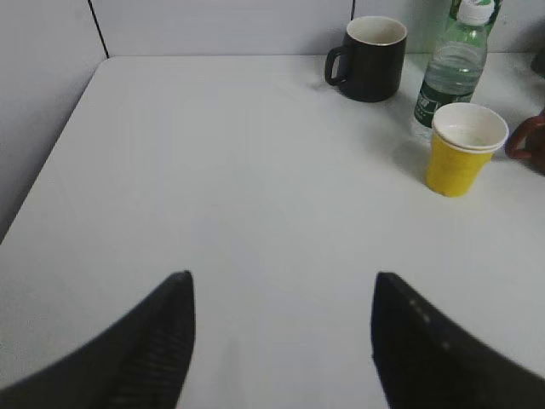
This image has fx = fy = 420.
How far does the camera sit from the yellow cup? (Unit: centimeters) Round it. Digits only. 41
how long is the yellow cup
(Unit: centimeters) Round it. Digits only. 10
